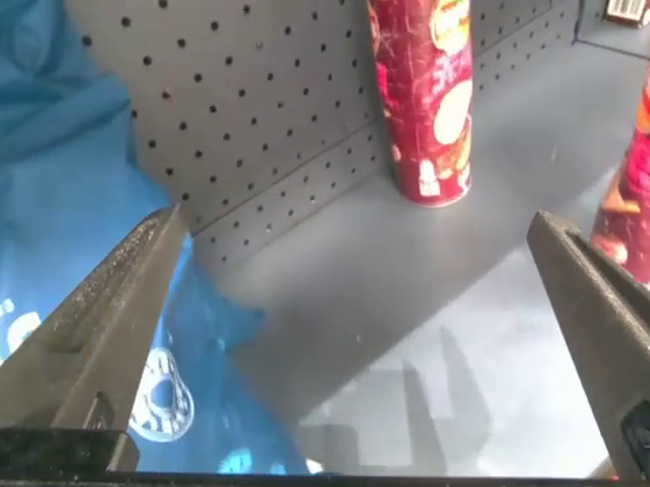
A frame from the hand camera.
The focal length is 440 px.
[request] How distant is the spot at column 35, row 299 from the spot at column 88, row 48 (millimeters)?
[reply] I get 138 mm.
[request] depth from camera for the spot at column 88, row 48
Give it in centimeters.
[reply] I'd estimate 22.7 cm.
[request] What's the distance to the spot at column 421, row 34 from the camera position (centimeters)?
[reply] Close to 28.7 cm.
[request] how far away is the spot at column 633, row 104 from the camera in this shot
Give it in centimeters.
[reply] I'd estimate 44.0 cm.
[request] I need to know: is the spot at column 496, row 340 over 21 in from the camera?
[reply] no
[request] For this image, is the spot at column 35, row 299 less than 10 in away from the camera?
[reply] yes
